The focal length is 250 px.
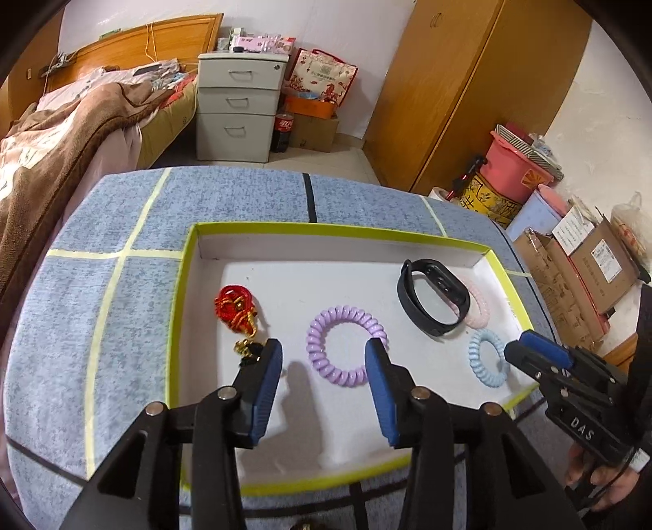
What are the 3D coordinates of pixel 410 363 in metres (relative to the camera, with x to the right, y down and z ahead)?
(0.061, 0.057, 0.158)

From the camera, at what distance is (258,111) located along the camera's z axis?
0.936 metres

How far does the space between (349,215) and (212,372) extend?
18.0cm

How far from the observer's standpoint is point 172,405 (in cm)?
8.4

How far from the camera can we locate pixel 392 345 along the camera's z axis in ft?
0.534

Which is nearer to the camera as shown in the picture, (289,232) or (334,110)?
(289,232)

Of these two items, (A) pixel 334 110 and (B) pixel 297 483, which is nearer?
(B) pixel 297 483

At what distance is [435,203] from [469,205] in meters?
0.805

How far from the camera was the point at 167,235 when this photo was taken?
0.170 meters

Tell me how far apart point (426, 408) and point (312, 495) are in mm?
88

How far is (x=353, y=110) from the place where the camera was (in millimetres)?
1362

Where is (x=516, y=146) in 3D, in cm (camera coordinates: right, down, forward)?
(71.8, -49.7, 61.6)

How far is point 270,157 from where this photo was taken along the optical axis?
1230 mm

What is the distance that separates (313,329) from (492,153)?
106.0cm

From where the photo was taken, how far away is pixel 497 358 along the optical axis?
178mm

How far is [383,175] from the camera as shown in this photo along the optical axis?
1.263 meters

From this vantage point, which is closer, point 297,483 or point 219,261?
point 297,483
